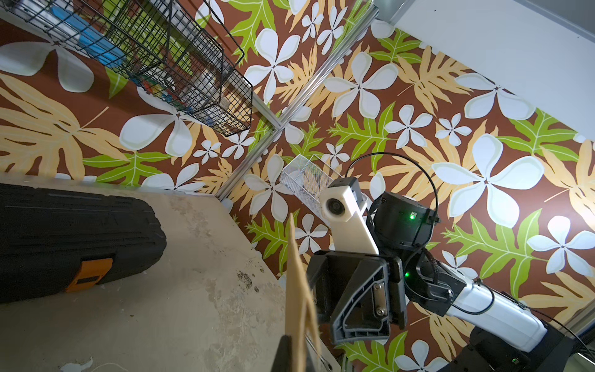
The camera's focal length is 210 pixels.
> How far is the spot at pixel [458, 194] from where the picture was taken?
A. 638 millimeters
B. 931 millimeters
A.
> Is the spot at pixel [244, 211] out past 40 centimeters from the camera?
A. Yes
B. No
A.
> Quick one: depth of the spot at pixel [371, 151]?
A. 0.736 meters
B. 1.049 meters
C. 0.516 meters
A.
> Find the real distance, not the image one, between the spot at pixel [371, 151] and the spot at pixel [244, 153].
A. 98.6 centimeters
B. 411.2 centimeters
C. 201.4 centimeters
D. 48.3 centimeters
D.
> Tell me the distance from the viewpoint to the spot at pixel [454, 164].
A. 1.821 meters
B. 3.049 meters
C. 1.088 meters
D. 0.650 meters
D.
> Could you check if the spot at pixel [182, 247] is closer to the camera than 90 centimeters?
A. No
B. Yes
B.
